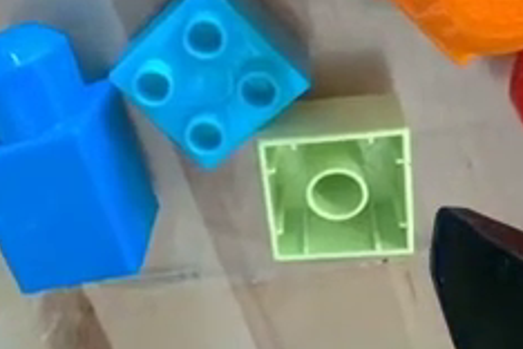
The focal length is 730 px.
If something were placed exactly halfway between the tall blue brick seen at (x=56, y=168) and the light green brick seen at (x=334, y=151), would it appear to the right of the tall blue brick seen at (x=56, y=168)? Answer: yes
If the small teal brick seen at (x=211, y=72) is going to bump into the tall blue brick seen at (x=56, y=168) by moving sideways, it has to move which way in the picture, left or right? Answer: left
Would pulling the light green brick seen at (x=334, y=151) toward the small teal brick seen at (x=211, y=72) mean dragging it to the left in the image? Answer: yes
